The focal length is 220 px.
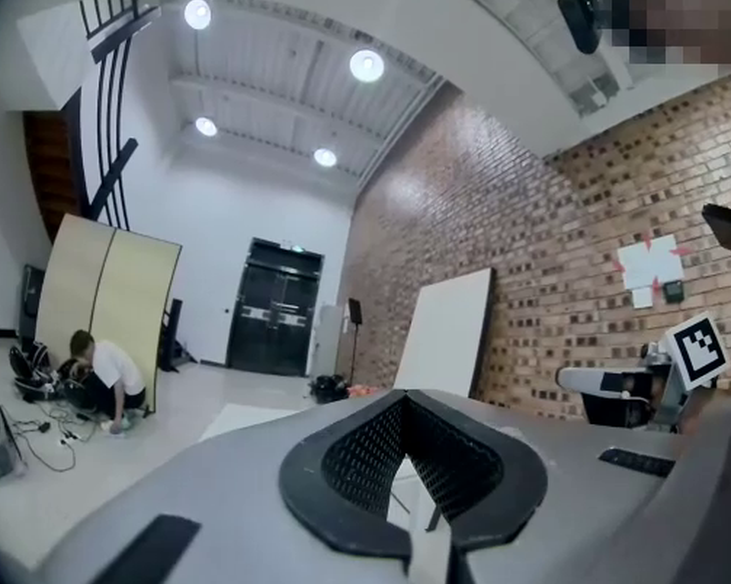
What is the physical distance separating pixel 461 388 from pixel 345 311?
3.816 m

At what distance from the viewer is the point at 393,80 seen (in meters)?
3.276

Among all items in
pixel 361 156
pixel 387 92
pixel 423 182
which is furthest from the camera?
pixel 361 156

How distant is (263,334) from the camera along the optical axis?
204.70 inches

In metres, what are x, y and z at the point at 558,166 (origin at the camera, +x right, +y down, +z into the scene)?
(1.260, -0.851, 0.988)

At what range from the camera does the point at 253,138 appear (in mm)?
5220

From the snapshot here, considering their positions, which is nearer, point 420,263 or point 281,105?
point 420,263

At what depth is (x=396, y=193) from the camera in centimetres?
356.2

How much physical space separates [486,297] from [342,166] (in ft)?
20.538

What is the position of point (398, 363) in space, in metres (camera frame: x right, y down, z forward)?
(0.368, 0.831, 2.436)

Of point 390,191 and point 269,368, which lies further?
point 269,368

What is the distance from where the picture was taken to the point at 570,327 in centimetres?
86.1

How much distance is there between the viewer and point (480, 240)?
1616 millimetres

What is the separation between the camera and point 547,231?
1.065 metres

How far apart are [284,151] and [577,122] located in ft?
22.637

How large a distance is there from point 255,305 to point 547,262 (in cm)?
566.1

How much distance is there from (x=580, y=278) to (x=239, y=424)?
1785 millimetres

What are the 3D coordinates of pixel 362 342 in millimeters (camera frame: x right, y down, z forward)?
(-57, 827, 3596)

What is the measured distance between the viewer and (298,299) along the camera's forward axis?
5624 millimetres

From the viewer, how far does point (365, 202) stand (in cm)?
533.5

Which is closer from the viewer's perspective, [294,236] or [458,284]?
[458,284]

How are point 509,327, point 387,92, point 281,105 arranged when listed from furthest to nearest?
1. point 281,105
2. point 387,92
3. point 509,327

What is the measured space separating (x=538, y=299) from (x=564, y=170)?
2.935 feet
